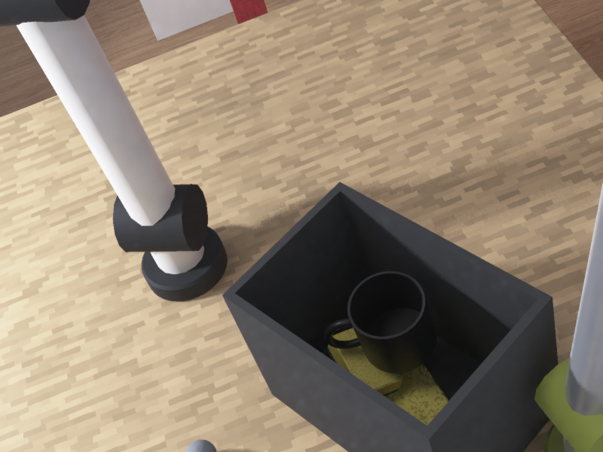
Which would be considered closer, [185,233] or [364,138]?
[185,233]

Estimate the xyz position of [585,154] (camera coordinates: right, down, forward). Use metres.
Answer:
(0.402, -0.101, 1.417)

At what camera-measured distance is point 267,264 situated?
1.14 metres

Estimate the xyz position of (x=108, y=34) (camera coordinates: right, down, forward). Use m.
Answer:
(-0.582, -0.580, 3.023)

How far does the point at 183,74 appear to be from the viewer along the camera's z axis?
175.1cm

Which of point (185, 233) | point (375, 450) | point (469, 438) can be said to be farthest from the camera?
point (185, 233)

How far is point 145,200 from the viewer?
1291 millimetres

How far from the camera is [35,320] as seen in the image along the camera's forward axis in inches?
57.64

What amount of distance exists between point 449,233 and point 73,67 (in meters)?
0.56

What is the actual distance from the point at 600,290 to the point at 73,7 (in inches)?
23.81

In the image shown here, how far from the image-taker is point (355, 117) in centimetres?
157.8

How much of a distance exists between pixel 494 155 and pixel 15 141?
0.83 meters

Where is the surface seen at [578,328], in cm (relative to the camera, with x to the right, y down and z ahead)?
(26.0, 9.7, 94.0)

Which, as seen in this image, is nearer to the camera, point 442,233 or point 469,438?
point 469,438

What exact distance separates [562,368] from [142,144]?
56.9 cm

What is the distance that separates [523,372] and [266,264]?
1.010 feet

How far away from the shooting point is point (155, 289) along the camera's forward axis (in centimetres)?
141.6

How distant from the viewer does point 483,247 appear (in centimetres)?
135.6

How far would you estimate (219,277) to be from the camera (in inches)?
55.99

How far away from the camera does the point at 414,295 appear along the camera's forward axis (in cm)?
117.6

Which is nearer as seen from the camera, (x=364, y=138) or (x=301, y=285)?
(x=301, y=285)

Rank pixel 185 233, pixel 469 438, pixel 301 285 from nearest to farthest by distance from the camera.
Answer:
pixel 469 438
pixel 301 285
pixel 185 233

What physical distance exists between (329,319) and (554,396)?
0.35 m
